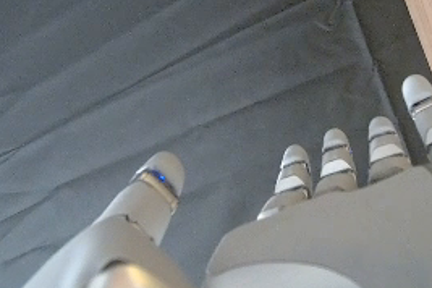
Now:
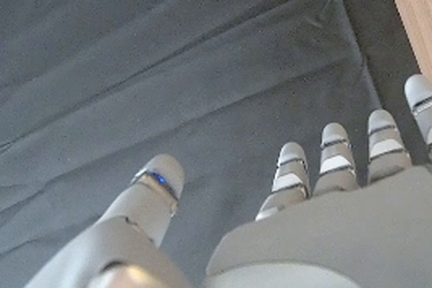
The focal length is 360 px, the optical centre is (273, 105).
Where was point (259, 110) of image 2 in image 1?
[267, 116]
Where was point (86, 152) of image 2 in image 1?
[92, 159]
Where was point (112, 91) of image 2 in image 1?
[117, 96]
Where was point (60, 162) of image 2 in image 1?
[66, 169]
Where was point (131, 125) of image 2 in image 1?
[137, 131]
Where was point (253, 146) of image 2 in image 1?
[261, 153]
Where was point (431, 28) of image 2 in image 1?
out of view
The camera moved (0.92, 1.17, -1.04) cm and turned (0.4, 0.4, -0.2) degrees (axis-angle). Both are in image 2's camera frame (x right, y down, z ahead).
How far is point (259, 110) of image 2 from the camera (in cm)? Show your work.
Match in image 1: (267, 116)
Lens distortion: small
Without the rotation = (267, 116) rotated by (-0.4, -0.4, 0.2) degrees = (264, 118)
Disparity in y = 118 - 110 = 8 px, too small to triangulate
Depth ≈ 55.3 cm
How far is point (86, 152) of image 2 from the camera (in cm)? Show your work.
Match in image 1: (92, 159)
Lens distortion: small
Without the rotation = (92, 159) rotated by (-0.4, -0.4, 0.2) degrees = (88, 161)
Disparity in y = 161 - 152 = 9 px, too small to triangulate
Depth ≈ 60.1 cm
